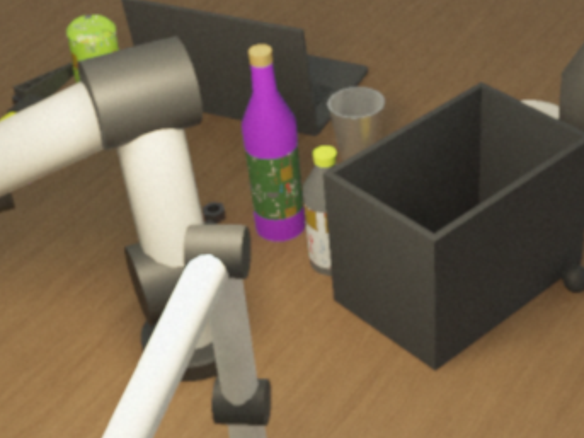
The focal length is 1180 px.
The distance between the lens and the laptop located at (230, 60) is 1.9 m.
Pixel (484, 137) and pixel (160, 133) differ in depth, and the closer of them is pixel (160, 133).
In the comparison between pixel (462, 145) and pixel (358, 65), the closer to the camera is pixel (462, 145).
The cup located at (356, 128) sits 1.8 m from the camera.
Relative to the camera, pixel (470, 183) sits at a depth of 1.7 m.
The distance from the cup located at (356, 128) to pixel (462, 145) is 0.2 m.
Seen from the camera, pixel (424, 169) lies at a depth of 1.6 m.
